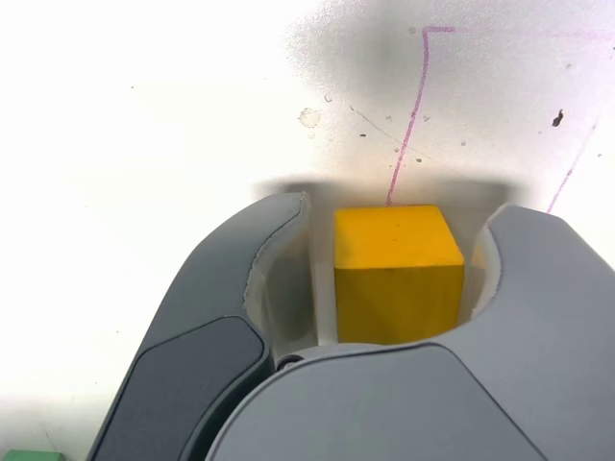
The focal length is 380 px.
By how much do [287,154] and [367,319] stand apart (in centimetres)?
6.6

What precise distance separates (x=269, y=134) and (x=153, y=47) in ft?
0.157

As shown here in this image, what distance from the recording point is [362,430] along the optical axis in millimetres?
50

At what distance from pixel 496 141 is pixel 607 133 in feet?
0.122

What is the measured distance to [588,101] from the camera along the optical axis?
124 mm

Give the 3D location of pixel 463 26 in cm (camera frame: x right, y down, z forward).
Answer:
(4.9, -6.4, 11.6)

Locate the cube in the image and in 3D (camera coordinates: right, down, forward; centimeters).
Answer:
[396,273], at (2.8, 1.3, 11.4)

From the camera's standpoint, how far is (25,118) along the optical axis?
140 millimetres

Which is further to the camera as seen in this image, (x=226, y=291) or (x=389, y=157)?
(x=389, y=157)

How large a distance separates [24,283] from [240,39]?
0.160 meters

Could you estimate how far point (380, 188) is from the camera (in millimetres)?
145

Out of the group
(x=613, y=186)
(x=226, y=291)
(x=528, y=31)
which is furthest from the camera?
(x=613, y=186)

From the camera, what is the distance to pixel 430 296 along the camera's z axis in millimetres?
117

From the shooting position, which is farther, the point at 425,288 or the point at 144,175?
the point at 144,175

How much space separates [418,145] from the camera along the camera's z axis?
0.136 meters

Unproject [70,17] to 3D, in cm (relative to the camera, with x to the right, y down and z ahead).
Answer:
(-7.7, -7.0, 12.2)

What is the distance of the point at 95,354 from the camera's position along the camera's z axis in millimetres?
208

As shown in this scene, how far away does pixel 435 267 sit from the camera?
114 mm
